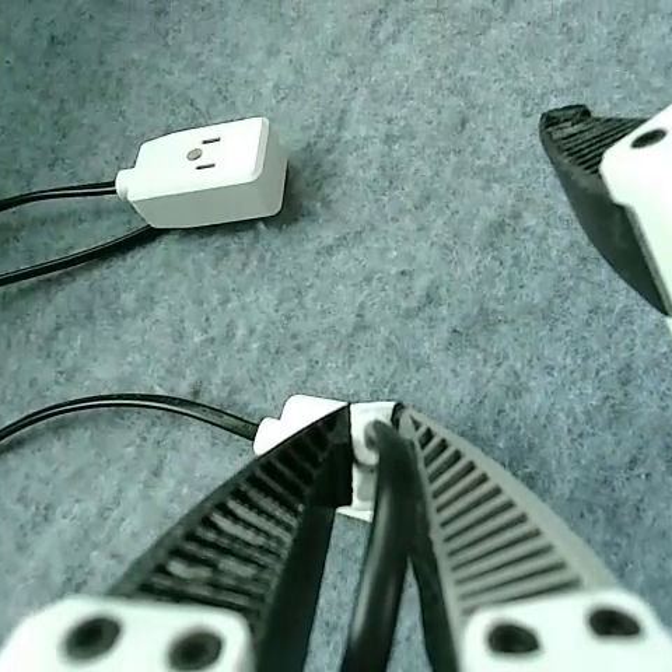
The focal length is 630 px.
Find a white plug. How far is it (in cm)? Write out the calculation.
Pixel: (219, 174)
Edges: (116, 188), (286, 163)
Size in the image = √((286 − 116)² + (188 − 163)²) = 172 px
Physical size ≈ 5.8 cm
Depth = focal length × physical size / size in the image = 630 × 5.8 / 172 = 21.2 cm
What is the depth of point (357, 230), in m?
0.214
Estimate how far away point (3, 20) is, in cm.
28.2
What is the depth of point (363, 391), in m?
0.198
